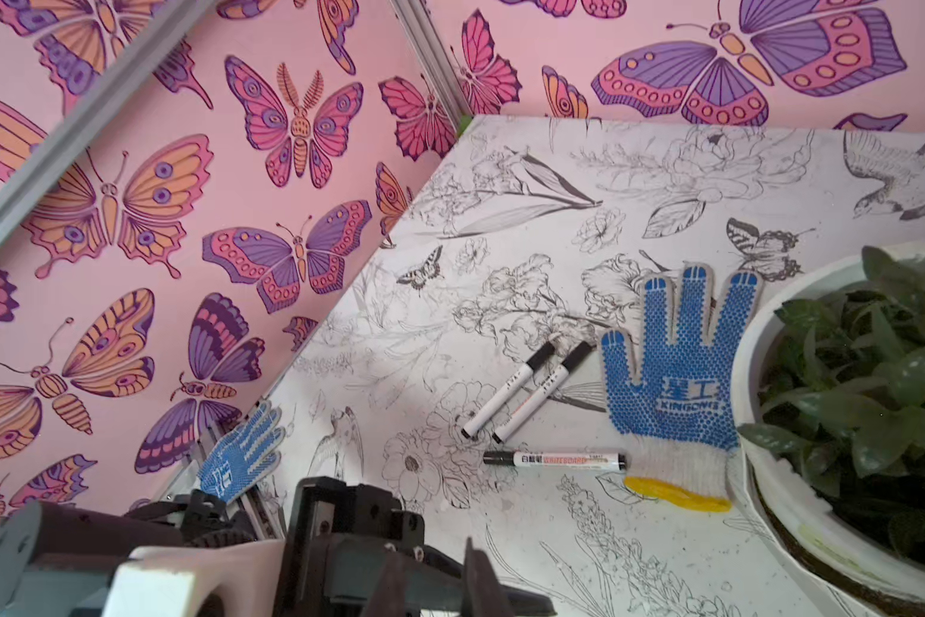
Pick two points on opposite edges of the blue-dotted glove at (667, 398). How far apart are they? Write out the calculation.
Actual size ≈ 20.8 cm
Endpoints: (654, 479), (689, 265)
Size in pixels = √((689 - 654)² + (479 - 265)²) = 217 px
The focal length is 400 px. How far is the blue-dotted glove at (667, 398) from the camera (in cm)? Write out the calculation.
Distance from the camera = focal length × actual size / size in pixels = 400 × 20.8 / 217 = 38.3 cm
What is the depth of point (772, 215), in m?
0.40
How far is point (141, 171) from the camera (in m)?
0.55
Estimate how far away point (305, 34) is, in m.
0.60
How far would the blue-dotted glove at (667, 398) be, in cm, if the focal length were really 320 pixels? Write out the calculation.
Distance from the camera = focal length × actual size / size in pixels = 320 × 20.8 / 217 = 30.7 cm
